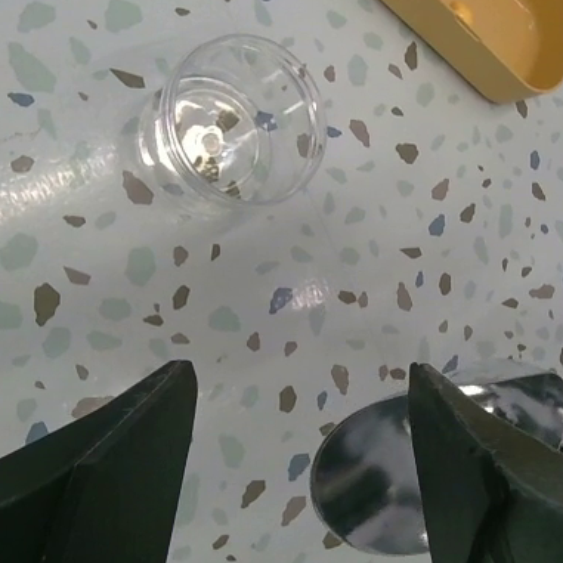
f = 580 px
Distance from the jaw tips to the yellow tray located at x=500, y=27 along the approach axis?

About 36.0 centimetres.

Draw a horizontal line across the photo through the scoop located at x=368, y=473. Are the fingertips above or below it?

Above.

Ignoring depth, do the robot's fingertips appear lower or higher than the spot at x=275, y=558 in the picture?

Higher.

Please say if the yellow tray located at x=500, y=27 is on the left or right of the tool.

Right.

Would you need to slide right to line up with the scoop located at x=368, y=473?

Yep.

